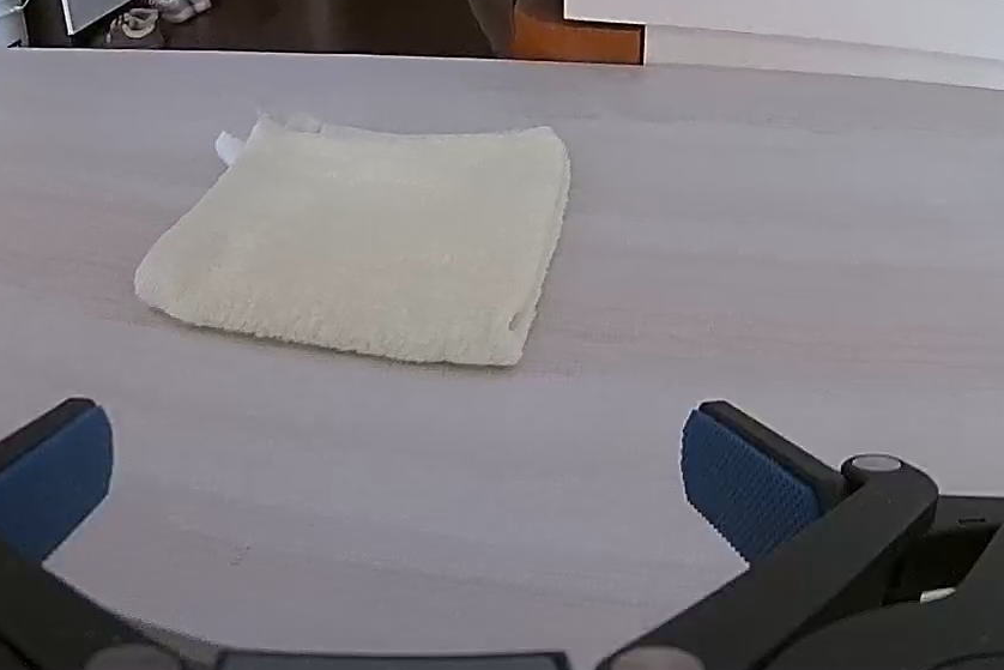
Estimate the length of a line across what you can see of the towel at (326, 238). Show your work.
Physical size ≈ 15.2 cm
Endpoints: (168, 232), (555, 249)
Size in pixels = sqrt((555 - 168)^2 + (249 - 232)^2) = 387 px
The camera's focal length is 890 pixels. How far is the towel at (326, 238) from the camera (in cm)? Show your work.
Distance = focal length * physical size / size in pixels = 890 * 15.2 / 387 = 35.0 cm
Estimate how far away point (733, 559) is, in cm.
20.6
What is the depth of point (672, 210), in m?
0.361
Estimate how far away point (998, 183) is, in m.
0.354
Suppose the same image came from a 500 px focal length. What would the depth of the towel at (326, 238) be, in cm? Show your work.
Distance = focal length * physical size / size in pixels = 500 * 15.2 / 387 = 19.6 cm
